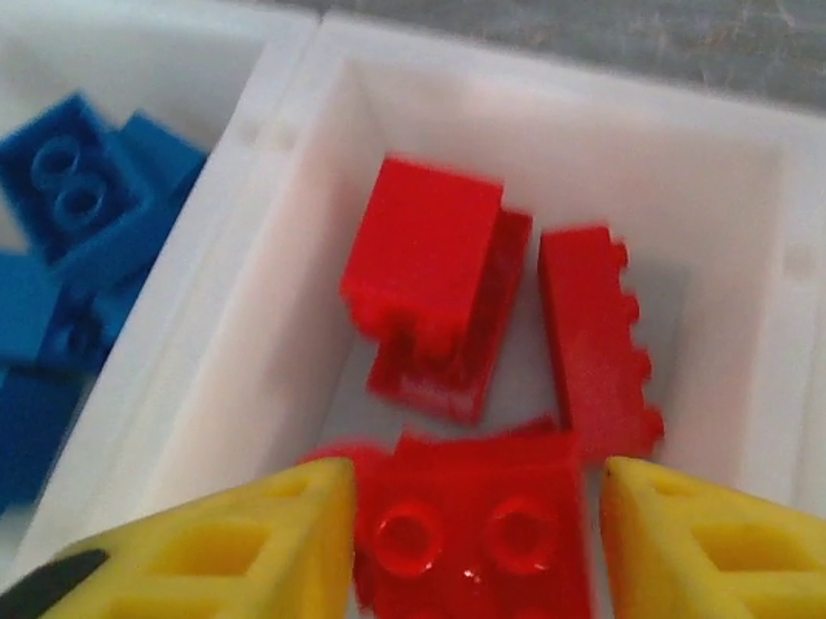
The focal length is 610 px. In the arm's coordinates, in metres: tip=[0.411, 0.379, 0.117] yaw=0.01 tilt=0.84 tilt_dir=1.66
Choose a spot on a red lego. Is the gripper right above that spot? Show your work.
Red lego: pixel (473, 544)
Spot straight below the gripper: (482, 487)
Offset right in the picture ≈ -0.001 m
Offset up in the picture ≈ -0.008 m
Picture right, in the arm's axes = (cos(yaw), sin(yaw)) = (cos(0.01), sin(0.01)) = (1.000, 0.010)
Picture up, in the arm's axes = (-sin(yaw), cos(yaw)) = (-0.010, 1.000)
Move = offset right * picture right + offset up * picture up = -0.001 * (1.000, 0.010) + (-0.008) * (-0.010, 1.000) = (-0.001, -0.008) m
Goal = tip + move = (0.411, 0.379) + (-0.001, -0.008) = (0.410, 0.371) m
Length of the move = sqrt((-0.001)^2 + (-0.008)^2) = 0.008 m
Lined up (within 0.02 m)? 0.008 < 0.02, so yes
